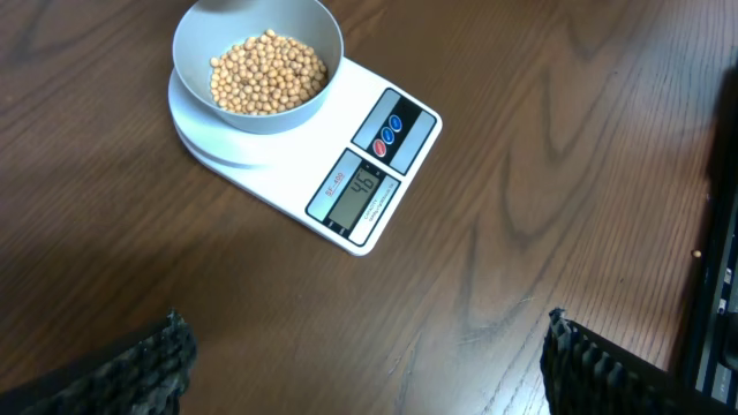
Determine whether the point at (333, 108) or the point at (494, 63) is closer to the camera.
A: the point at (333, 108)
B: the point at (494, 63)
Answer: A: the point at (333, 108)
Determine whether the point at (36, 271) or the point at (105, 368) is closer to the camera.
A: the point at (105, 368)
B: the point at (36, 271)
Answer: A: the point at (105, 368)
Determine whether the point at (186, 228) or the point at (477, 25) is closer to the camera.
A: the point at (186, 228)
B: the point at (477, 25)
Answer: A: the point at (186, 228)
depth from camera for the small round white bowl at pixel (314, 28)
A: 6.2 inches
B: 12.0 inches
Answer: B: 12.0 inches
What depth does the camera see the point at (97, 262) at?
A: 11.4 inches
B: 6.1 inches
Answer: A: 11.4 inches
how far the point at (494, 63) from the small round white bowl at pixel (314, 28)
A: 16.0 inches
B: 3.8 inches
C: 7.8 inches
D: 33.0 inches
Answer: C: 7.8 inches
